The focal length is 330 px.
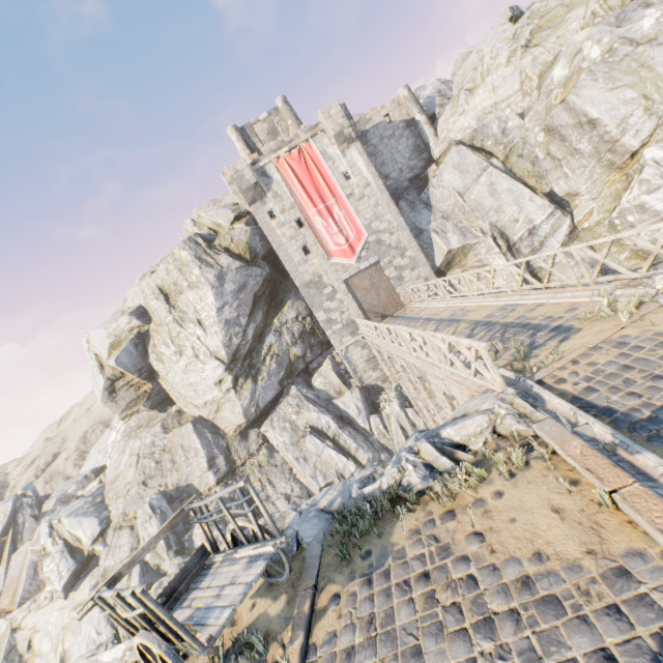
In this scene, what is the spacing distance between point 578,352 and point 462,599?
4958 millimetres

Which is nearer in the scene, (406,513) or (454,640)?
(454,640)

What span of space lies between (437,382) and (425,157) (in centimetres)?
2217

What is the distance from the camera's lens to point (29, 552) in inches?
895

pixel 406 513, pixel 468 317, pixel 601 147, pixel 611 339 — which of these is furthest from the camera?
pixel 601 147

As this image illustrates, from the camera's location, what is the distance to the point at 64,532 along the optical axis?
73.5 feet

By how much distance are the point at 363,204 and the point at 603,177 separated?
1410 cm

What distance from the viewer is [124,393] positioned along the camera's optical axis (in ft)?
91.8

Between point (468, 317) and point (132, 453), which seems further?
point (132, 453)

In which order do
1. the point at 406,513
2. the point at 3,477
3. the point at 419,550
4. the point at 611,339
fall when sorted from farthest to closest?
1. the point at 3,477
2. the point at 611,339
3. the point at 406,513
4. the point at 419,550

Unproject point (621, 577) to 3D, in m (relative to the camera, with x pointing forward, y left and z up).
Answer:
(2.86, -2.50, -2.12)

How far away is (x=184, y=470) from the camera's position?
2334 centimetres

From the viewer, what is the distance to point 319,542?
533 cm

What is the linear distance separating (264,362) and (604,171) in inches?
939

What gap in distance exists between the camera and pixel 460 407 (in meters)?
6.91

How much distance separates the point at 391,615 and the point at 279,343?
850 inches

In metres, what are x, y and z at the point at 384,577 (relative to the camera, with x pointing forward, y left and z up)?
(4.18, -0.67, -3.11)

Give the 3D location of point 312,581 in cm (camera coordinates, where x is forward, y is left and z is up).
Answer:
(472, 27, -356)

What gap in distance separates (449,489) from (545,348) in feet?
13.2

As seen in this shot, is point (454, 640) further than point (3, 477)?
No

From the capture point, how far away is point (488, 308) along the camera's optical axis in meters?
12.2

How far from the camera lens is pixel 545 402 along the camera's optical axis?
548cm

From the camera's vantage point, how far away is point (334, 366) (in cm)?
2547
